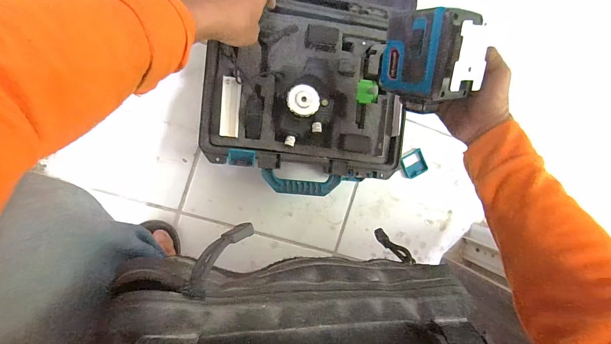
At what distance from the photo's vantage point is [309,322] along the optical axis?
16.5 centimetres

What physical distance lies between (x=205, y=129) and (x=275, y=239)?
0.25m

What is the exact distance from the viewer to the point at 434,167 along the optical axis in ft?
2.05

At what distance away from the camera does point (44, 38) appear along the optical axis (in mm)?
177

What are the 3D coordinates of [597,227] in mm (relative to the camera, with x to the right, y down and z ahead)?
(267, 50, 272)

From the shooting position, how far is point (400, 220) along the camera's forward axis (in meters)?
0.60

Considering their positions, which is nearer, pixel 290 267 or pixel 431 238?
pixel 290 267

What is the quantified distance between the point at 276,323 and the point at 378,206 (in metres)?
0.47

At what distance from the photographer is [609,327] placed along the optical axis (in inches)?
8.72

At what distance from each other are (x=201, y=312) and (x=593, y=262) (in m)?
0.31

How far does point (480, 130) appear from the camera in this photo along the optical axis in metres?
0.37

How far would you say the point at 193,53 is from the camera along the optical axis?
0.50m

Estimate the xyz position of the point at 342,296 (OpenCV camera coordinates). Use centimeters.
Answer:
(2.3, 7.6, 18.1)

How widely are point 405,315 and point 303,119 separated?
13.89 inches

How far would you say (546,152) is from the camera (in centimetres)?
88.0

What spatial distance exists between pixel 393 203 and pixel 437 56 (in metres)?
0.33

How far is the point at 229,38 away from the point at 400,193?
0.43m

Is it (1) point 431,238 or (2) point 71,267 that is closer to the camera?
(2) point 71,267

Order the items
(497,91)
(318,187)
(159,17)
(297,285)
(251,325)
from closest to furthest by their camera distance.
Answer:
1. (251,325)
2. (297,285)
3. (159,17)
4. (497,91)
5. (318,187)

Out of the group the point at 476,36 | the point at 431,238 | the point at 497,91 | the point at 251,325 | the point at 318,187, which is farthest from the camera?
the point at 431,238

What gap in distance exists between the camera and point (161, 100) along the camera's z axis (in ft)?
1.70

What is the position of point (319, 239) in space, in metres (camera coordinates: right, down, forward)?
(0.029, 0.134, 0.590)
